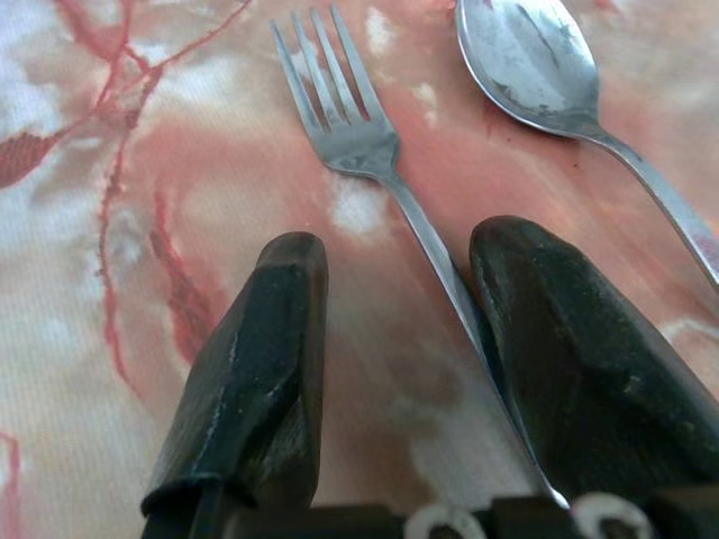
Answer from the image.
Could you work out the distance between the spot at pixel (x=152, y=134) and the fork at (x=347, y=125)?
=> 56 millimetres
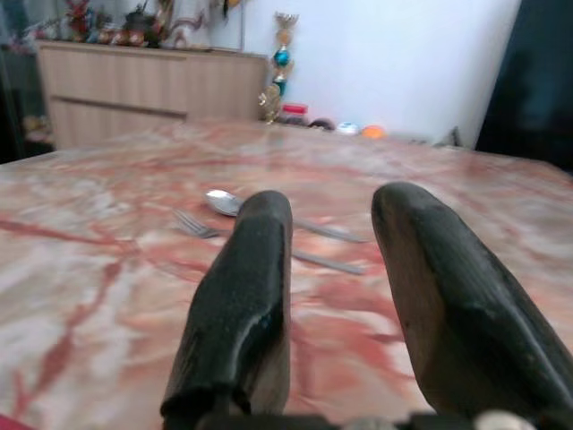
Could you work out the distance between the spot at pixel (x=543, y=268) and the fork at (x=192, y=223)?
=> 360 millimetres
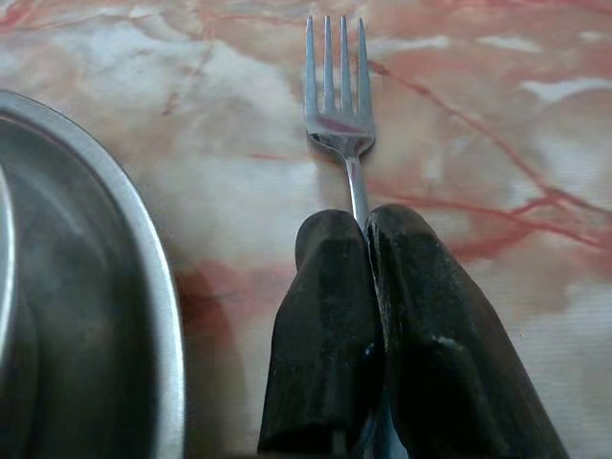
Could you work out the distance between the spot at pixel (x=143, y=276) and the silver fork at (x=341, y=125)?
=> 88 millimetres
